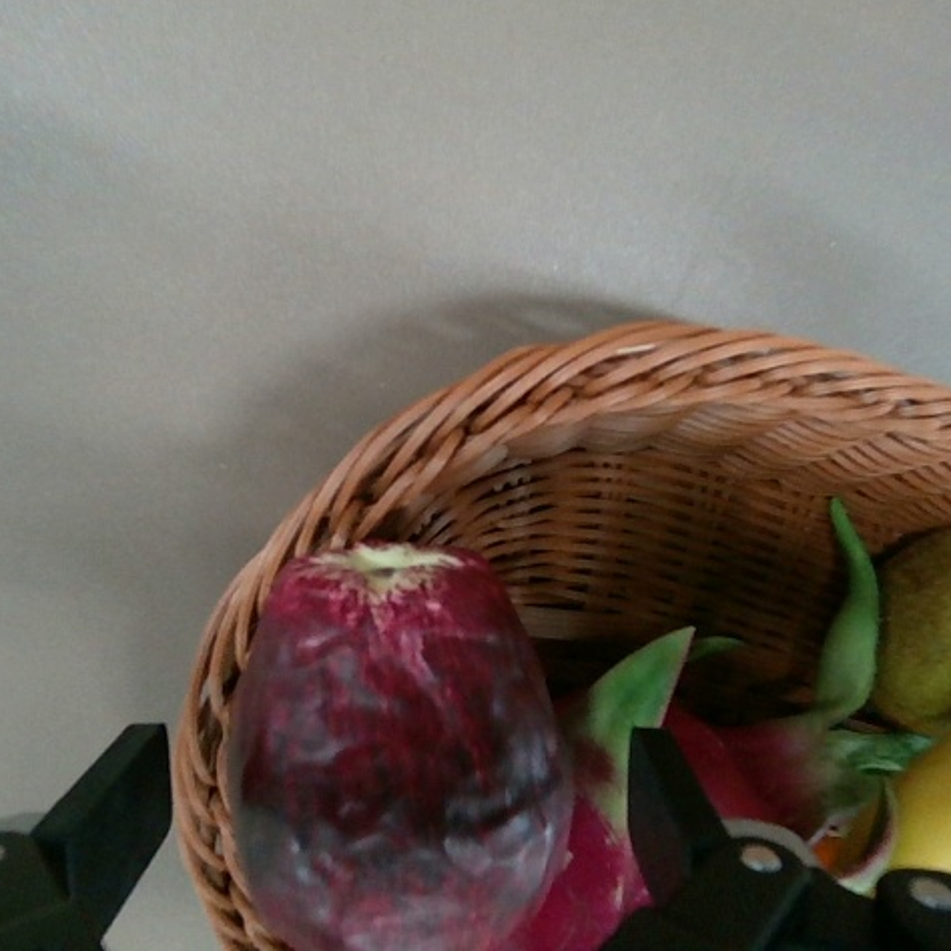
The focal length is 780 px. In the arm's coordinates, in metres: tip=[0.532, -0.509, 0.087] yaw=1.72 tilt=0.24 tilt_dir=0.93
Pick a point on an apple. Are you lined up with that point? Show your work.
Apple: pixel (392, 773)
Where the gripper would land: (398, 772)
Gap right in the picture ≈ -0.004 m
Gap up in the picture ≈ 0.017 m
Picture right, in the arm's axes = (cos(yaw), sin(yaw)) = (cos(1.72), sin(1.72)) = (-0.149, 0.989)
Picture up, in the arm's axes = (-sin(yaw), cos(yaw)) = (-0.989, -0.149)
Move = gap right × picture right + gap up × picture up = -0.004 × (-0.149, 0.989) + 0.017 × (-0.989, -0.149) = (-0.016, -0.006) m
Target = tip + move = (0.532, -0.509) + (-0.016, -0.006) = (0.516, -0.515) m
Distance to move = √((-0.016)² + (-0.006)²) = 0.017 m
Lined up (within 0.02 m)? 0.017 < 0.02, so yes
